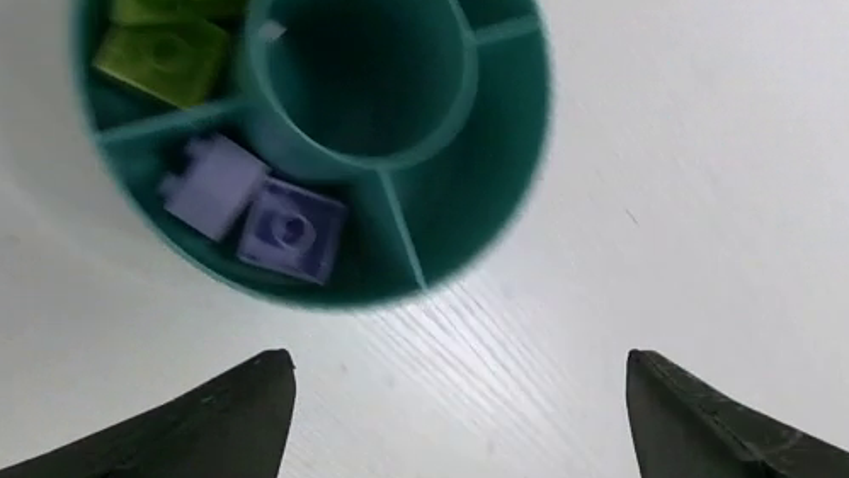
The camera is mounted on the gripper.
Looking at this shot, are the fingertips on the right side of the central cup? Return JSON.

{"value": true}

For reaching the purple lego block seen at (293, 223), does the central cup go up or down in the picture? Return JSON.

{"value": "down"}

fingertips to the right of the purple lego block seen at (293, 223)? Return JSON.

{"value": true}

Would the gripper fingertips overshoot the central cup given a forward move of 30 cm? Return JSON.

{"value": true}

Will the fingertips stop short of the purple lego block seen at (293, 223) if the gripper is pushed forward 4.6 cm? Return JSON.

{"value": true}

